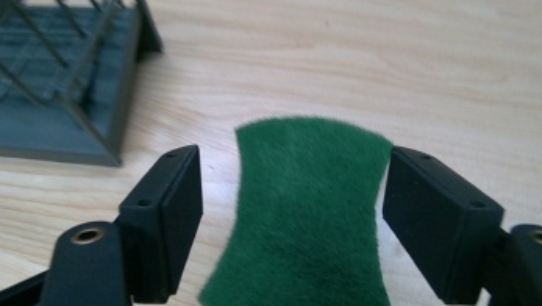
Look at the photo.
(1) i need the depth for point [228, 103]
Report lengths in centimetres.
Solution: 21.0 cm.
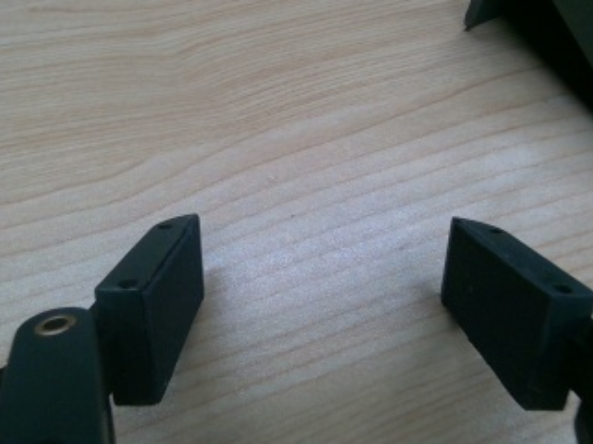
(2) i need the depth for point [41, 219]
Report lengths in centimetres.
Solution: 11.9 cm.
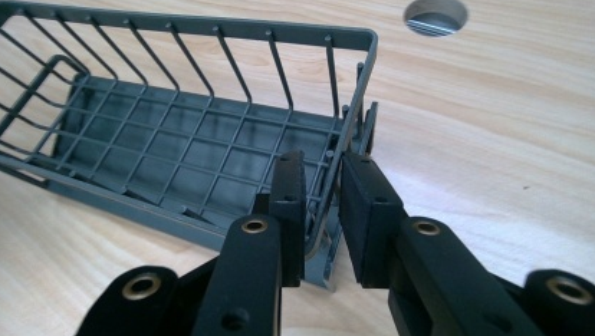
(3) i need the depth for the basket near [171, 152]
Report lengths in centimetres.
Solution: 21.1 cm.
